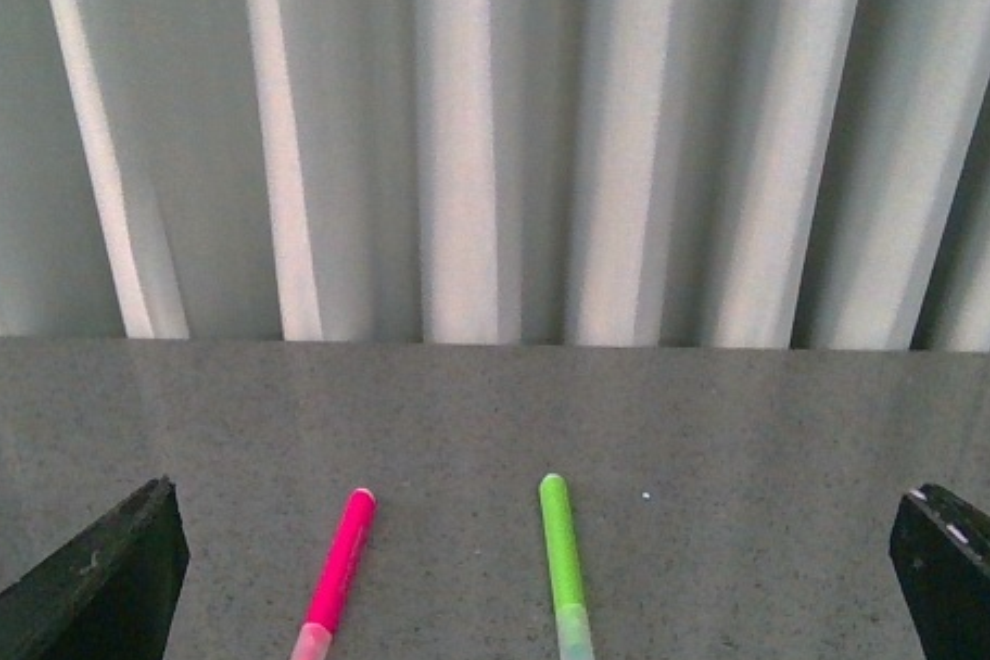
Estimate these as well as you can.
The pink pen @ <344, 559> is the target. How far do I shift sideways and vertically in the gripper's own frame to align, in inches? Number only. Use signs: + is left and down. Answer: (+2.6, +10.4)
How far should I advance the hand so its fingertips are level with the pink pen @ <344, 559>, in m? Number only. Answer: 0.248
